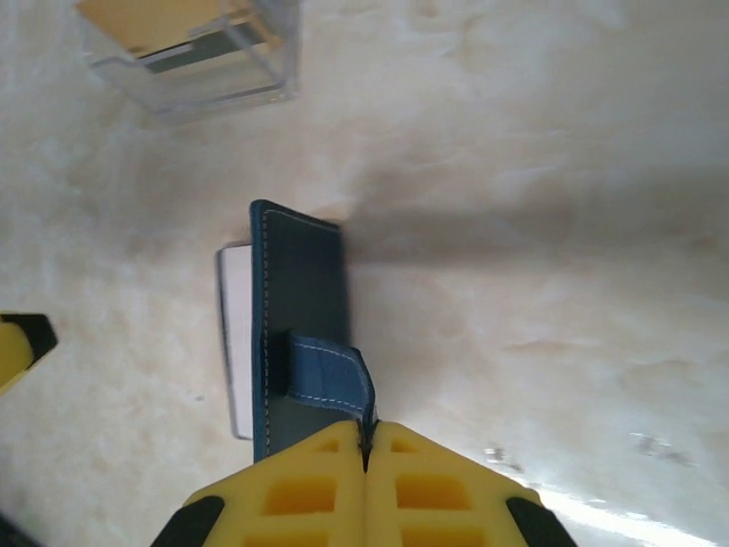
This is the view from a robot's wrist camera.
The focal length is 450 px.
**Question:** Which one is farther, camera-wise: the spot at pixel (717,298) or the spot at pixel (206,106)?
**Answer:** The spot at pixel (206,106), it's more distant.

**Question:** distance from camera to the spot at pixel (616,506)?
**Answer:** It's about 15.5 centimeters away.

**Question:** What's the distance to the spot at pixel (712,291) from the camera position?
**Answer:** Roughly 13.9 centimeters from the viewpoint.

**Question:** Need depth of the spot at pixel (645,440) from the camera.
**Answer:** About 15.0 centimeters.

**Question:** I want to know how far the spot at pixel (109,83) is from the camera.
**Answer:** It's 30.3 centimeters away.

